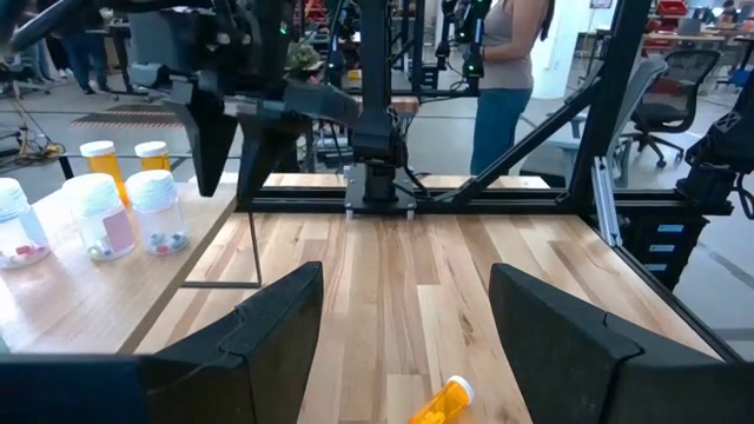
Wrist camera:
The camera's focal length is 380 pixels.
Question: Robot, how far are your fingertips from the orange bottle seen at (460,389), in m? Round it. Digits only.
Answer: 0.28

